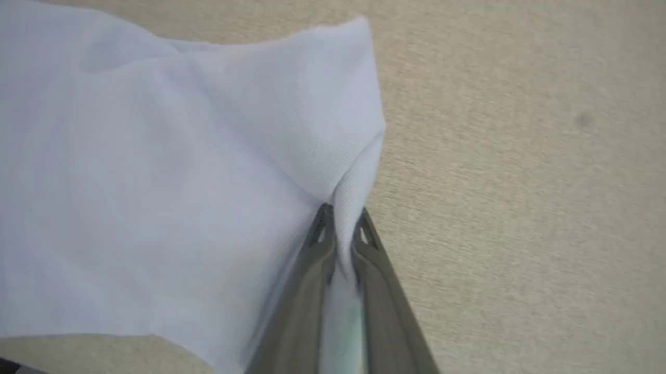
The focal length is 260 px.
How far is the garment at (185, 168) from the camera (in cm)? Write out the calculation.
Actual span ≈ 17.1 cm
Opposite edges: (176, 343), (193, 42)
Apparent span = √((193 - 176)² + (343 - 42)²) = 301 px
Depth = focal length × actual span / apparent span = 260 × 17.1 / 301 = 14.8 cm
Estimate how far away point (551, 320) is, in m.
0.159
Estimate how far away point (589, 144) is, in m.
0.167
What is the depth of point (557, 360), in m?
0.158
